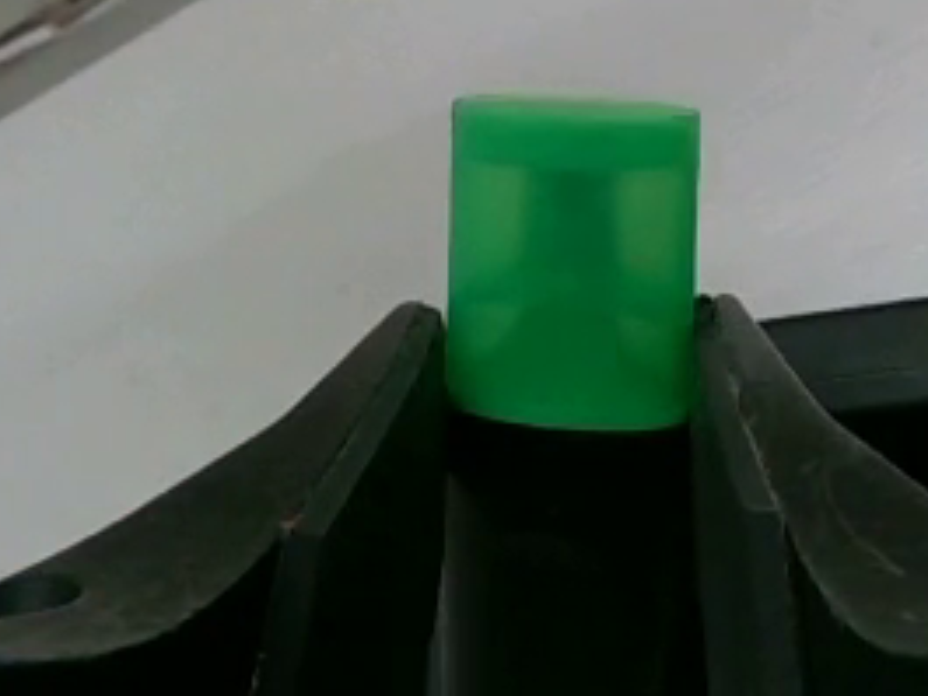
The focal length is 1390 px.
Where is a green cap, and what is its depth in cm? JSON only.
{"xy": [572, 194], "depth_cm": 13.2}
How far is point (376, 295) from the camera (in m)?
0.377
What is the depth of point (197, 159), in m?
0.416
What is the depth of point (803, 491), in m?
0.091
